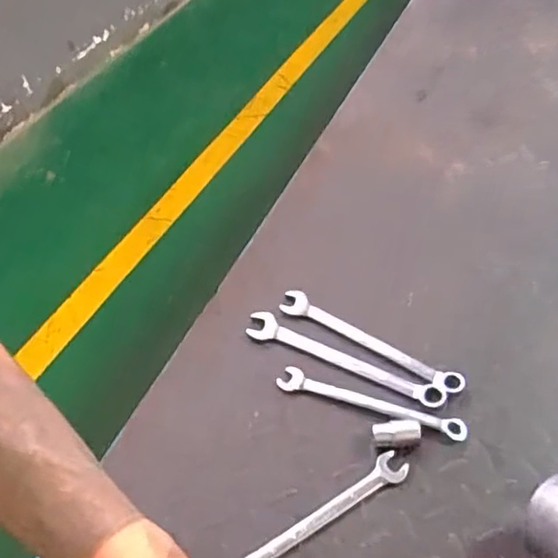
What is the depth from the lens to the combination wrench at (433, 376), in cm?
59.4
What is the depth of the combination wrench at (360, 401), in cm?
54.6
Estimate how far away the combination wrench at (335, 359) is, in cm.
58.0
